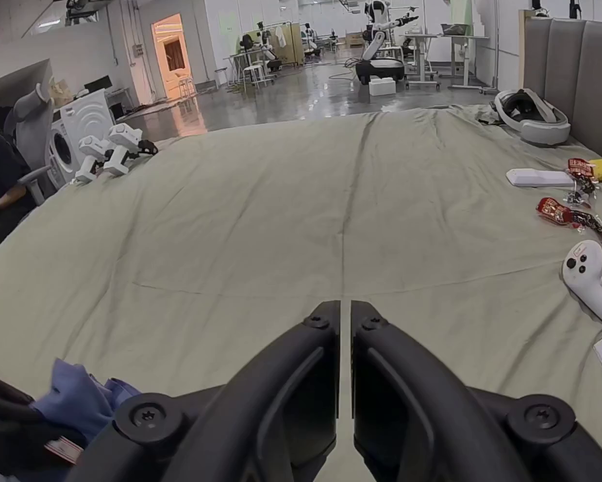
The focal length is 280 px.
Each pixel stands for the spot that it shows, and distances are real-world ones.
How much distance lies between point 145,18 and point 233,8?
8.283 feet

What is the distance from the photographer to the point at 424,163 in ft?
1.764

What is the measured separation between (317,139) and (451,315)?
61.6cm

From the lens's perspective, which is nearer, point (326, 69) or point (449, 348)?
point (449, 348)

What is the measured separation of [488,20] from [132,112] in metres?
7.918

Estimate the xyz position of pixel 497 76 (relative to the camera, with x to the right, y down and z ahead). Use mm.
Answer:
(2291, -1879, 2269)

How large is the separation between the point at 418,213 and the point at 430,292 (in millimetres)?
162

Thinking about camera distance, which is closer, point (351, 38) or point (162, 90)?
point (351, 38)

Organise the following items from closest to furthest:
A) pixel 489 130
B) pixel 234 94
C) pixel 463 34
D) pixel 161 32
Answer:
pixel 489 130, pixel 463 34, pixel 234 94, pixel 161 32

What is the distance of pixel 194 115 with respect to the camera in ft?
13.843

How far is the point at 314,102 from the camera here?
327.3 cm

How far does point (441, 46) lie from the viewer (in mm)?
3548

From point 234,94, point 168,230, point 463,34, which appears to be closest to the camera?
point 168,230

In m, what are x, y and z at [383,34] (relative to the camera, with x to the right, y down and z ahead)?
(1.090, -2.871, 3.004)

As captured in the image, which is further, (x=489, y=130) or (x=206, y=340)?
(x=489, y=130)

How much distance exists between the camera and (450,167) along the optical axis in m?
0.501

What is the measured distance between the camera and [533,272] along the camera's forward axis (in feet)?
0.906

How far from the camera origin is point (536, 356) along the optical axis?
8.08 inches

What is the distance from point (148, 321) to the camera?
1.168 feet

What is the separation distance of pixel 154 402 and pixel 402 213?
0.430 meters

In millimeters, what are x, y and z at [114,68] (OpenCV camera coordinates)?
(-5248, -4176, 5379)

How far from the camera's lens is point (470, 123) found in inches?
25.67

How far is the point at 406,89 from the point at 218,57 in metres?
5.038
